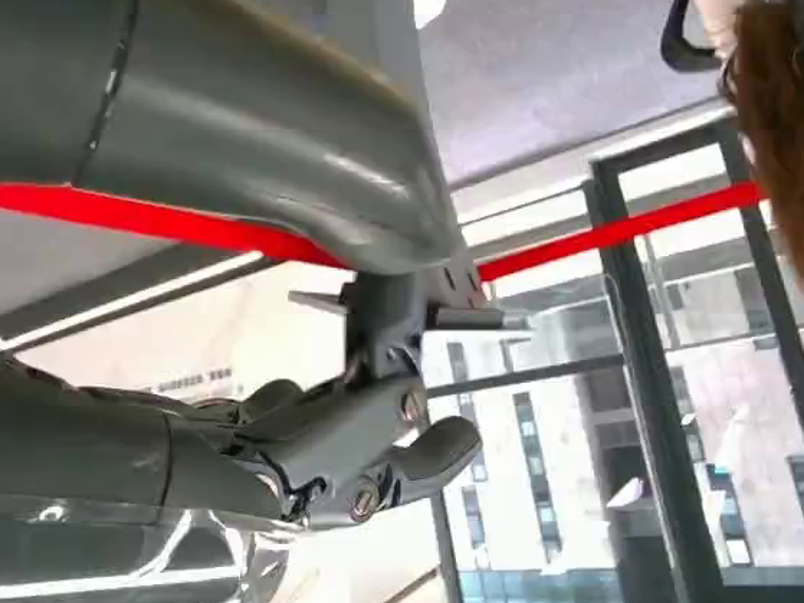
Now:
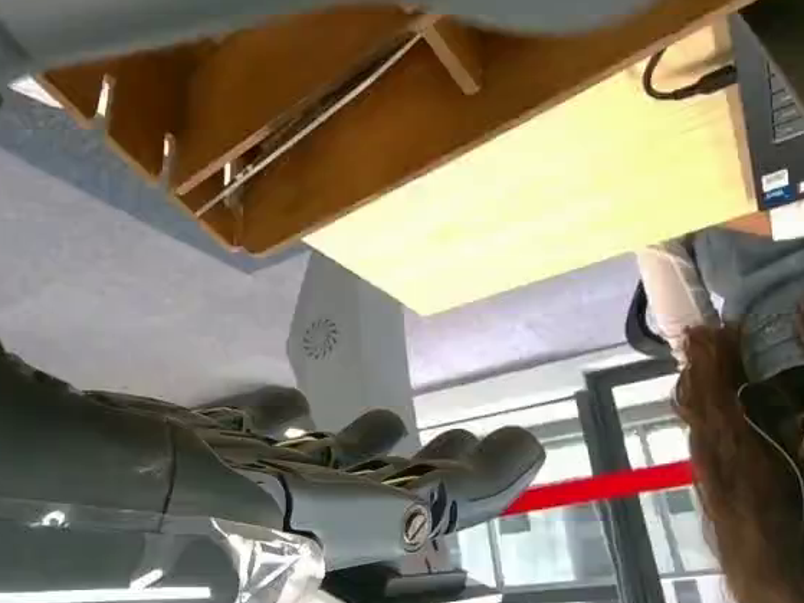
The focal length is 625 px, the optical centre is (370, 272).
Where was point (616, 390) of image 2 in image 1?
[622, 178]
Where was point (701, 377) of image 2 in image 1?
[752, 47]
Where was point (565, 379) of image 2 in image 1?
[573, 169]
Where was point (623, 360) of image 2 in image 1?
[630, 146]
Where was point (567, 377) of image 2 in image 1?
[574, 168]
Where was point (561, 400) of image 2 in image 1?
[570, 191]
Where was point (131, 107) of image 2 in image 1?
out of view
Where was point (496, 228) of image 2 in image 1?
out of view
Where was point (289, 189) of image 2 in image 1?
out of view
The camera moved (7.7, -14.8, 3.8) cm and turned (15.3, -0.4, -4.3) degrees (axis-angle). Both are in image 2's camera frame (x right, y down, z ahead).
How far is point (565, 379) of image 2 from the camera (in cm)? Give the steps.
Match in image 1: (573, 169)
Lens distortion: small
Corrected for the turn = (573, 169) rotated by (-15.3, 0.4, 4.3) degrees = (578, 353)
Parallax in y = 353 - 379 = -26 px
Pixels from centre = 353 - 272 = 81 px
Depth = (focal length × move down - pixels from centre × move ahead) / parallax = (625 × (-14.8) - 81 × 3.8) / (-26) = (-9250 - 307.8) / (-26) = -9557.8 / (-26) = 367.6 cm
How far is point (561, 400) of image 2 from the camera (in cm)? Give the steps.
Match in image 1: (570, 191)
Lens distortion: small
Corrected for the turn = (570, 191) rotated by (-15.3, 0.4, 4.3) degrees = (575, 374)
Parallax in y = 374 - 400 = -26 px
Pixels from centre = 374 - 272 = 102 px
Depth = (focal length × move down - pixels from centre × move ahead) / parallax = (625 × (-14.8) - 102 × 3.8) / (-26) = (-9250 - 387.6) / (-26) = -9637.6 / (-26) = 370.7 cm
